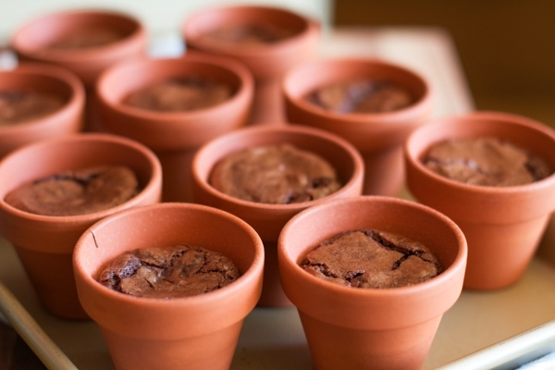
Report the longest visible dimension of the chocolate brownie seen at (371,261). Use millimetres. Answer in JSON.

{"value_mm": 56}

Report the longest visible dimension of the brownie in pot seen at (168,272). Use millimetres. Answer in JSON.

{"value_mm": 56}

Report the longest visible dimension of the pot lip seen at (179,300). Use millimetres. Answer in JSON.

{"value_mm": 71}

Report the longest visible dimension of the pot rim seen at (173,304). Use millimetres. Answer in JSON.

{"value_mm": 71}

depth of the brownie in pot seen at (168,272)
Use millimetres. Answer in JSON.

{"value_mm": 453}

Measure how far the pot rim seen at (173,304) and the chocolate brownie seen at (371,261) are from each other. Use millimetres. Answer in JSON.

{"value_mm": 91}

Length of the straight line joining the brownie in pot seen at (168,272) and the pot lip seen at (179,300) in millimetres? Answer in JSON.

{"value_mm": 45}

